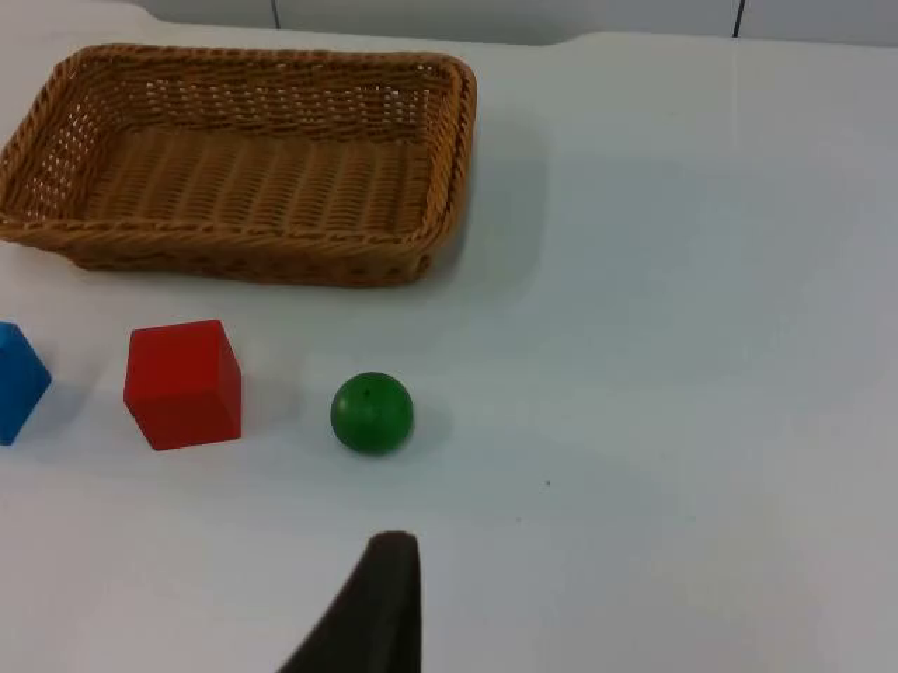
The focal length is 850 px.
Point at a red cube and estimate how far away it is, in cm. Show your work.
Position in the image: (183, 384)
Edge pixels: (174, 326), (189, 444)
Apparent span = √((189 - 174)² + (444 - 326)²) = 119 px
Actual span ≈ 6.5 cm
Depth = focal length × actual span / apparent span = 850 × 6.5 / 119 = 46.4 cm
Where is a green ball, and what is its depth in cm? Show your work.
Position in the image: (372, 414)
Edge pixels: (330, 414), (413, 414)
Apparent span = 413 - 330 = 83 px
Actual span ≈ 4.3 cm
Depth = focal length × actual span / apparent span = 850 × 4.3 / 83 = 44.0 cm
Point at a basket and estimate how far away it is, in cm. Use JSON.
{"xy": [263, 167], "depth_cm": 60.5}
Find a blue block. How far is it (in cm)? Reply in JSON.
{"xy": [23, 372], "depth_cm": 48.4}
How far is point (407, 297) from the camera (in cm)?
53.4
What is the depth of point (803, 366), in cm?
48.2
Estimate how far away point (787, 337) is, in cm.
49.6
